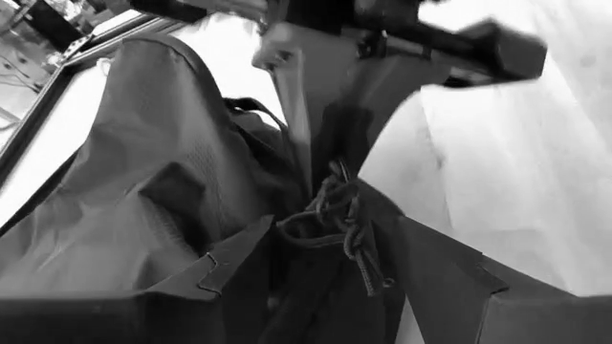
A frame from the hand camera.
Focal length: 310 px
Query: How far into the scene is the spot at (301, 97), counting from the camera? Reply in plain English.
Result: 12.7 centimeters.
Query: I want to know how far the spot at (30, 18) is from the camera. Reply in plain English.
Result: It's roughly 292.2 centimeters from the lens.
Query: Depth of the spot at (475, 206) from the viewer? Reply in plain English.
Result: The depth is 18.8 centimeters.
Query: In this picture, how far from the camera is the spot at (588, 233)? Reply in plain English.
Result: Looks like 16.0 centimeters.
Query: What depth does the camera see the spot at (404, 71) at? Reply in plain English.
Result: Depth: 12.9 centimeters.
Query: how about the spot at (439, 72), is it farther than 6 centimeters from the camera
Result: yes
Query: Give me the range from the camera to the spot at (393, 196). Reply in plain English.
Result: Estimated at 21.3 centimeters.
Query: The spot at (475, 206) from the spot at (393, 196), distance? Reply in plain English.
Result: I get 5.1 centimeters.
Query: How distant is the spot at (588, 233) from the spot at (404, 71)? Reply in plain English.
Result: I get 13.3 centimeters.
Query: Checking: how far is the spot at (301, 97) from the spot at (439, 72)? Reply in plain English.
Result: Somewhere around 6.1 centimeters.
